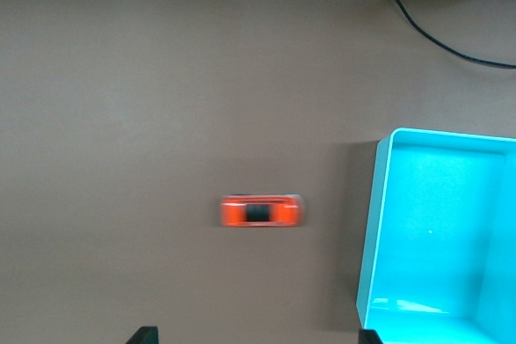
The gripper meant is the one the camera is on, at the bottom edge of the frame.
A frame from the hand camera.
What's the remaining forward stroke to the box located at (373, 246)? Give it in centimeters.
35 cm

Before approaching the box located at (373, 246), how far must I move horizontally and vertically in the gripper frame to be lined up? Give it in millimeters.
right 150 mm, down 33 mm

